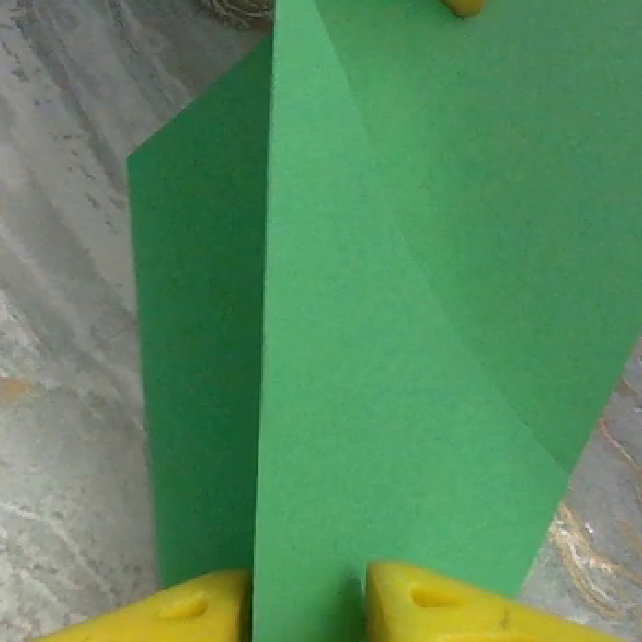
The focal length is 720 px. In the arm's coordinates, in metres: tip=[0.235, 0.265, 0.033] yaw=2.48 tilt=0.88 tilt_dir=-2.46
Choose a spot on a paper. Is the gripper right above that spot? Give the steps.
Paper: pixel (515, 287)
Spot straight below the gripper: (312, 602)
Offset right in the picture ≈ 0.038 m
Offset up in the picture ≈ 0.050 m
Picture right, in the arm's axes = (cos(yaw), sin(yaw)) = (cos(2.48), sin(2.48)) = (-0.789, 0.614)
Picture up, in the arm's axes = (-sin(yaw), cos(yaw)) = (-0.614, -0.789)
Move = offset right · picture right + offset up · picture up = 0.038 · (-0.789, 0.614) + 0.050 · (-0.614, -0.789) = (-0.061, -0.016) m
Goal = tip + move = (0.235, 0.265) + (-0.061, -0.016) = (0.174, 0.249) m
Length of the move = √((-0.061)² + (-0.016)²) = 0.063 m
Lined up (within 0.02 m)? 0.063 ≥ 0.02, so no
